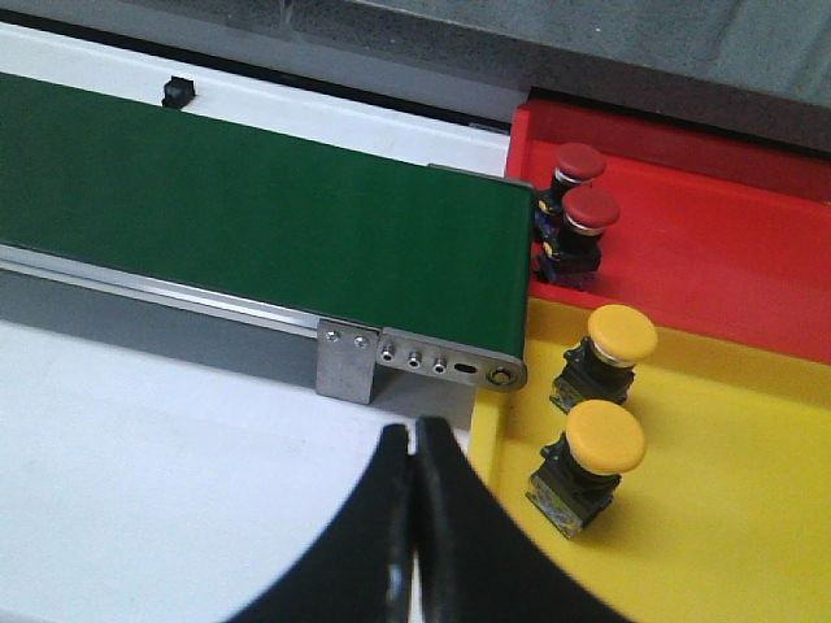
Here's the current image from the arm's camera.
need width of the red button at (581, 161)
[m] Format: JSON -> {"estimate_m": 0.034}
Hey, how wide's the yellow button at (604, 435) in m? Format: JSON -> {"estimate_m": 0.037}
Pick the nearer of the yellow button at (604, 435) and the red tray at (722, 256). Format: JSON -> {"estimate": "yellow button"}
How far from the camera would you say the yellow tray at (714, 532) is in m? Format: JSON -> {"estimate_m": 0.357}
